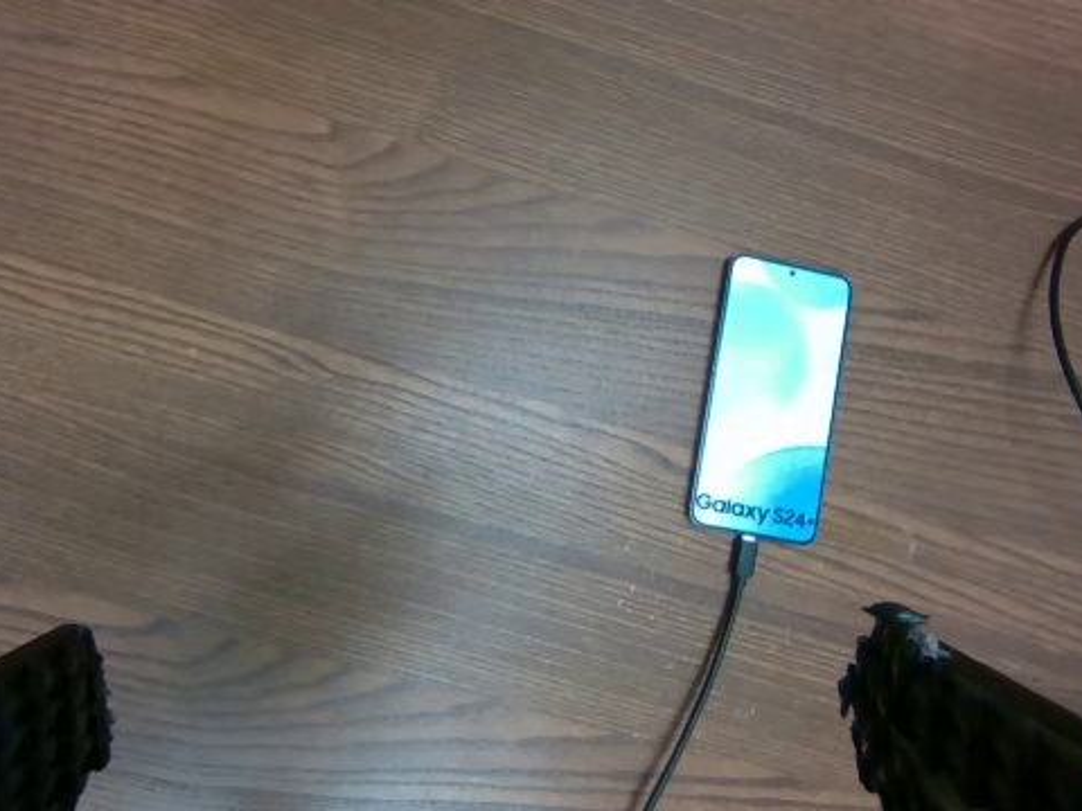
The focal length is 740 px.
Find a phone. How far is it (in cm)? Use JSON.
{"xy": [758, 480], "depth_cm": 41.1}
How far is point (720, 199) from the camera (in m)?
0.427
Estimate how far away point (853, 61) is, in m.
0.442
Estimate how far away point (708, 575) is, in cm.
41.3
